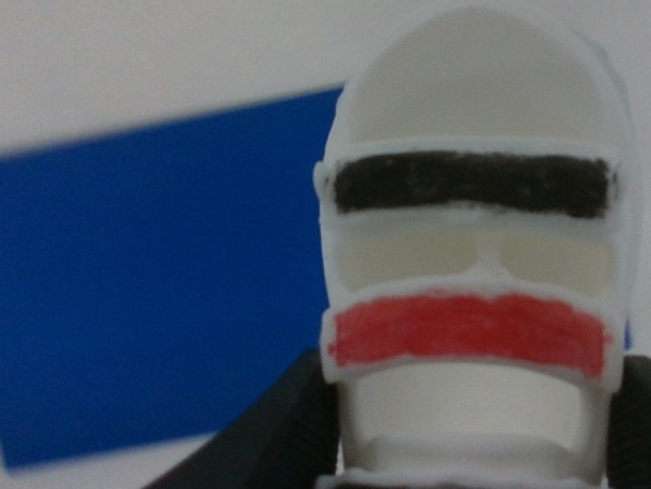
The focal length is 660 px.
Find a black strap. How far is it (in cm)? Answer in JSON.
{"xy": [469, 182], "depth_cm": 9.3}
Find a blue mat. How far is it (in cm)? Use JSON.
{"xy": [144, 284], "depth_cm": 19.2}
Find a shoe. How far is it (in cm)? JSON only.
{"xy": [471, 278], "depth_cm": 9.1}
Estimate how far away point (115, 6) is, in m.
0.189
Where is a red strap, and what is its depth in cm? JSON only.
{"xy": [469, 332], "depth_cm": 8.9}
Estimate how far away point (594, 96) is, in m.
0.186
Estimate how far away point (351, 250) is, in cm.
9.7
